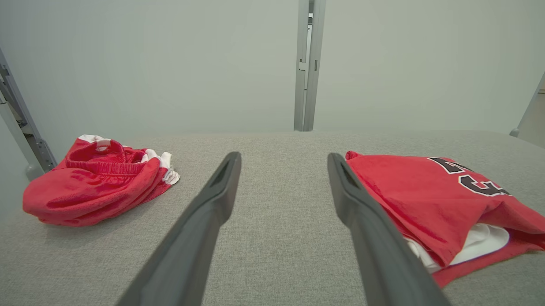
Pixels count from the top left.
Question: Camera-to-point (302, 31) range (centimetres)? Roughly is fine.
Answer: approximately 69 cm

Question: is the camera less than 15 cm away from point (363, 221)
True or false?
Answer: true

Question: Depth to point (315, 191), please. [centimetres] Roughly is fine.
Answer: approximately 32 cm

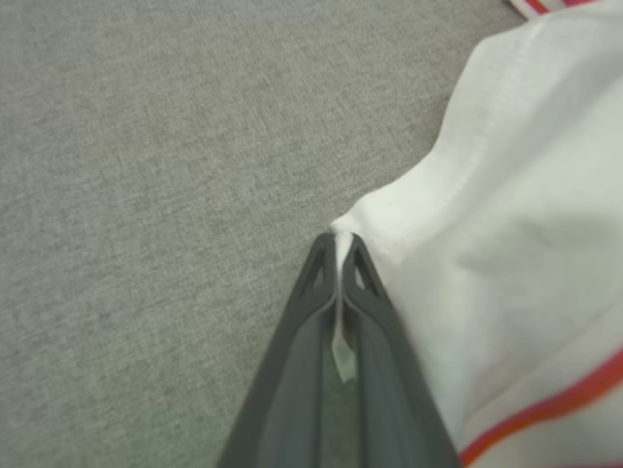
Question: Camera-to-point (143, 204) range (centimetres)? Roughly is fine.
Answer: approximately 11 cm

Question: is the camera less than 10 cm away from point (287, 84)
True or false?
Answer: false

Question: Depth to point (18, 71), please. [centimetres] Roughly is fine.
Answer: approximately 13 cm

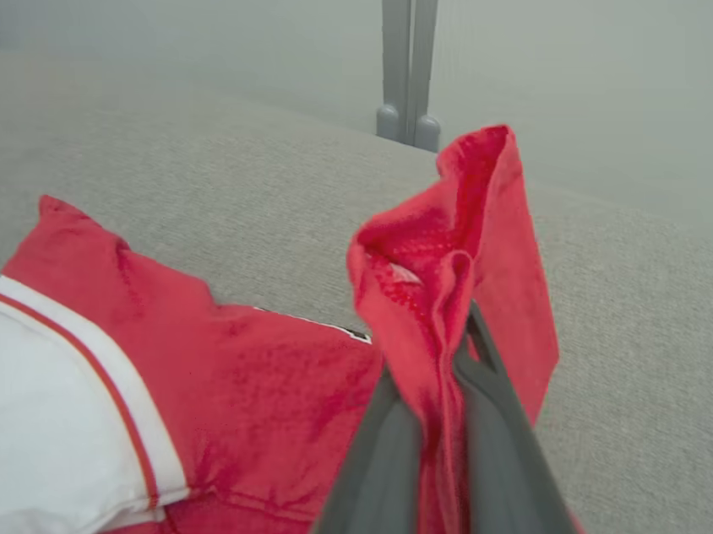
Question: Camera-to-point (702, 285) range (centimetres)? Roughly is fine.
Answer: approximately 27 cm

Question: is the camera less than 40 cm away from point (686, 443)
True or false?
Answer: true

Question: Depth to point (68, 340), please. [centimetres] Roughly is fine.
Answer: approximately 22 cm

